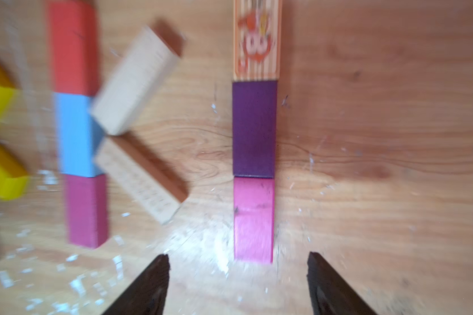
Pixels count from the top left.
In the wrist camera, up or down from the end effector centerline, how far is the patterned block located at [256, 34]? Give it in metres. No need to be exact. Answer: Target offset 0.10 metres up.
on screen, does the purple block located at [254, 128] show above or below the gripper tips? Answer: The purple block located at [254, 128] appears above the gripper tips in the photo.
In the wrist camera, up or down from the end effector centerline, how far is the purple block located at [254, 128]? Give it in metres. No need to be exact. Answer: Target offset 0.05 metres up.
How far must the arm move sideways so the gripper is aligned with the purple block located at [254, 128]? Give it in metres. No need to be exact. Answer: It's 0.01 metres right.
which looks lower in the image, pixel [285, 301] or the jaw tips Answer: In the image, pixel [285, 301] appears lower than the jaw tips.
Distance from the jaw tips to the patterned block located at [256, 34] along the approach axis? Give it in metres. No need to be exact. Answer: I'd say 0.07 metres.
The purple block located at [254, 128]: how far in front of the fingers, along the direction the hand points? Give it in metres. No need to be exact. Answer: 0.06 metres ahead.
